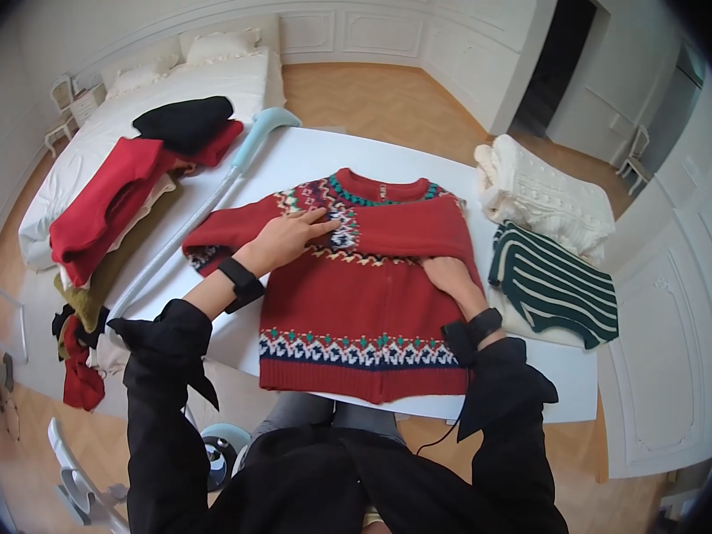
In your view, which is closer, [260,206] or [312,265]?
[312,265]

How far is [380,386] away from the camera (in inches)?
13.80

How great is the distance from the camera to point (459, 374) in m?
0.371

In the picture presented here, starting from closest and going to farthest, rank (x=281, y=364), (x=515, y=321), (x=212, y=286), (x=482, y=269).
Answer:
(x=212, y=286) < (x=281, y=364) < (x=515, y=321) < (x=482, y=269)

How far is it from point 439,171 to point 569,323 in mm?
439

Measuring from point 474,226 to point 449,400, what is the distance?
1.172 ft

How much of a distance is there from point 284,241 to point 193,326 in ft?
0.556

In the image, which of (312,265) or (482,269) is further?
(482,269)

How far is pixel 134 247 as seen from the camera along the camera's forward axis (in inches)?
16.45

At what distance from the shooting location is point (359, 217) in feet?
1.574

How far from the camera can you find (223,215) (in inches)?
18.15

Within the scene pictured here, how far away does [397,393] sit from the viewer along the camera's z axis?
13.91 inches

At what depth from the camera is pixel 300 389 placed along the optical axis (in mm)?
340

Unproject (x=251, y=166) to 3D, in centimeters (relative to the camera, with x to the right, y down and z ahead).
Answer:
(-23.1, -22.7, 55.4)

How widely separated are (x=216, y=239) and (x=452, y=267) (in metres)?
0.384

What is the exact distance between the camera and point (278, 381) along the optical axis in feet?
1.103

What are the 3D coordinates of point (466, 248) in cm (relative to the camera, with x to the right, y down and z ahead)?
(19.4, -3.2, 45.3)

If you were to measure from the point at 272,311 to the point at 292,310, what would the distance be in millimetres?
31

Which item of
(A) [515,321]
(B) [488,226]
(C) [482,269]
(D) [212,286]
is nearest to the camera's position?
(D) [212,286]

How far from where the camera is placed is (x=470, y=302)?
384 millimetres

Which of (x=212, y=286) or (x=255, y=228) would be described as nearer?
(x=212, y=286)

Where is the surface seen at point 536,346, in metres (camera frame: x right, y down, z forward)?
(0.300, 0.128, 0.368)

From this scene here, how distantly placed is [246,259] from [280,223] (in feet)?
0.266
